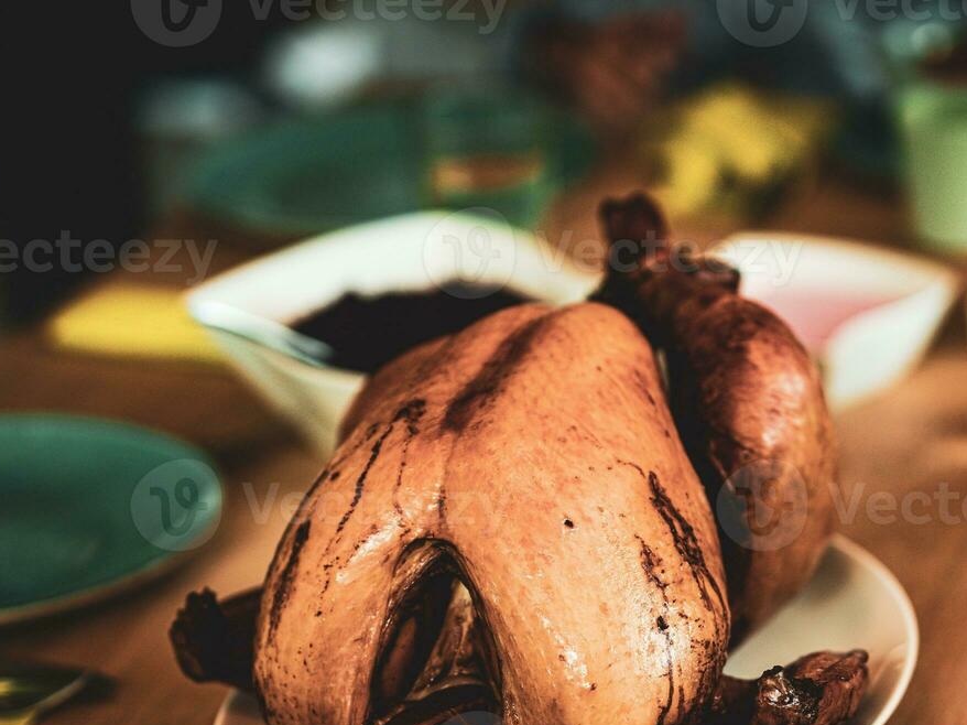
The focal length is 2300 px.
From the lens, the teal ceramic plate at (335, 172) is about 64.8 inches away.
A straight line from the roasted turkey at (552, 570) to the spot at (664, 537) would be 2.0 inches long.
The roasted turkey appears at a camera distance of 31.7 inches.
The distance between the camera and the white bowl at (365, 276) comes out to 48.3 inches.
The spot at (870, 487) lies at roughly 46.2 inches from the camera.
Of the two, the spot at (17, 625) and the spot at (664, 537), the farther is the spot at (17, 625).
